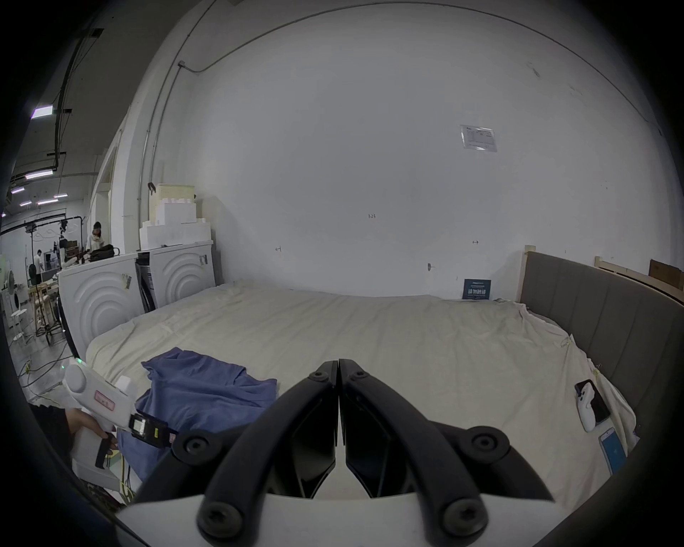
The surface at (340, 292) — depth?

Roughly 1270 millimetres.

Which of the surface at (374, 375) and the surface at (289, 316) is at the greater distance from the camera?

The surface at (289, 316).

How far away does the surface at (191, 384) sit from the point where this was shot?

Roughly 386 millimetres.

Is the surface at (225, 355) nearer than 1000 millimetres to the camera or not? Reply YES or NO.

YES.

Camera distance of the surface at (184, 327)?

Roughly 681 millimetres.

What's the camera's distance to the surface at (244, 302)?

Roughly 1009 millimetres.

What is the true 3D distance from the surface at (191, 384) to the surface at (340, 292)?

Roughly 982 millimetres.

